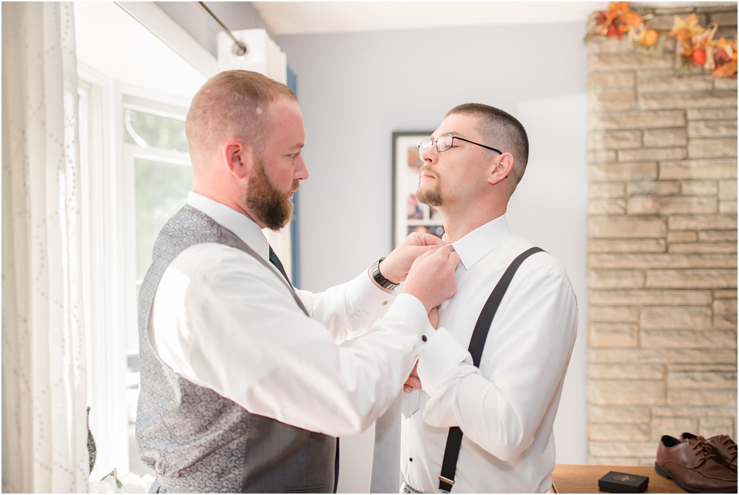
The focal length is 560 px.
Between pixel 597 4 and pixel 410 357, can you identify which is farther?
pixel 597 4

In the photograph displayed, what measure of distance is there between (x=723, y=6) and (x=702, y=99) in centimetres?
57

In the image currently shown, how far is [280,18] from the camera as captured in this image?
3.64 m

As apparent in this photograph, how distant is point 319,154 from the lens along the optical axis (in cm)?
388

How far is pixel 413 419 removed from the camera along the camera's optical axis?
150 centimetres

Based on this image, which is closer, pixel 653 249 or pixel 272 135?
pixel 272 135

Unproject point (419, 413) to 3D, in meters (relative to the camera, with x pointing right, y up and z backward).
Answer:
(0.13, -0.44, -1.49)

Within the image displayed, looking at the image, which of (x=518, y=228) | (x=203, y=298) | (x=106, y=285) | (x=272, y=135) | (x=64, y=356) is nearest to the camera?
(x=203, y=298)

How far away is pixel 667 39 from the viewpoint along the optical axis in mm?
3473

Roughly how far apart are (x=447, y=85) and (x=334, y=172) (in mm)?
962

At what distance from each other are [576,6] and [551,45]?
11.4 inches

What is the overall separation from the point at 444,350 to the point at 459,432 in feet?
0.81

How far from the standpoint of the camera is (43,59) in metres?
1.51

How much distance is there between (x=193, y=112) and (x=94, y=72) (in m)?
1.99

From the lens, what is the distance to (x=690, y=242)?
3.44 metres

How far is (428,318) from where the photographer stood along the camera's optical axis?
128cm

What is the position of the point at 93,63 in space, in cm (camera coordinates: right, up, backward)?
(-138, 92, -280)

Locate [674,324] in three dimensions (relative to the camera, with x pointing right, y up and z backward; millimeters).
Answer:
(1873, -475, -3430)

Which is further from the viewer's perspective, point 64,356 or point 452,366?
point 64,356

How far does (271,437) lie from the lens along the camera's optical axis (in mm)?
1187

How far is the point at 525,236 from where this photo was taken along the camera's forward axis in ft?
12.1

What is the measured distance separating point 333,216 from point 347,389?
289cm

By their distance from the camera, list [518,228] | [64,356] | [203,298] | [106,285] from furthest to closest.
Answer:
[518,228], [106,285], [64,356], [203,298]
